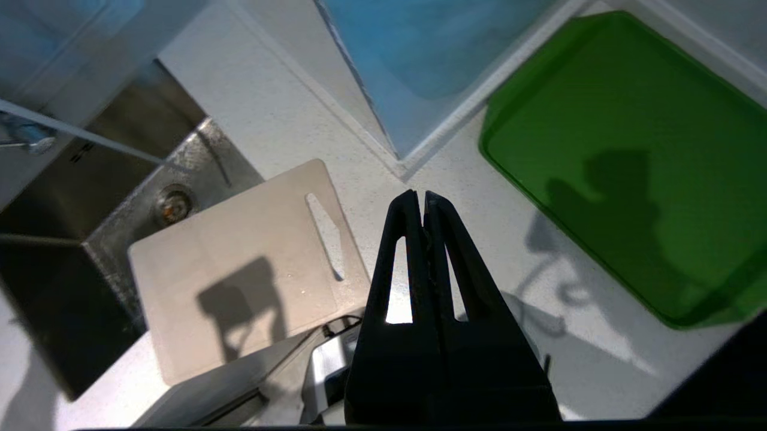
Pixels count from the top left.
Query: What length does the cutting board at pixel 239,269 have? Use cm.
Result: 38.9 centimeters
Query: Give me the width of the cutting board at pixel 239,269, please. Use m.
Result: 0.258 meters
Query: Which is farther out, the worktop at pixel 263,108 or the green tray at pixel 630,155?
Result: the worktop
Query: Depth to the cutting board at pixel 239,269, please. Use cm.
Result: 64.3 centimeters
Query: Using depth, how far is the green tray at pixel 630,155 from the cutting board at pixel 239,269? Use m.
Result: 0.635 meters
